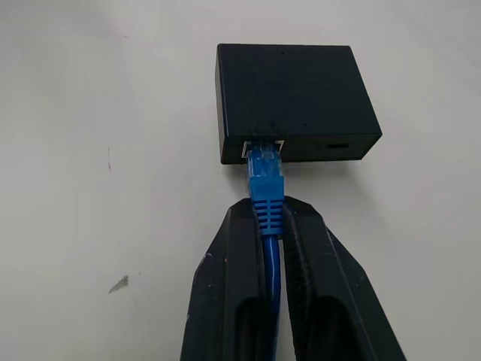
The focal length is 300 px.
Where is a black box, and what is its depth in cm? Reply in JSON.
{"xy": [293, 98], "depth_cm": 10.0}
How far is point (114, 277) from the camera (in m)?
0.103
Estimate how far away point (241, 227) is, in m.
0.075
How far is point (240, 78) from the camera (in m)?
0.102
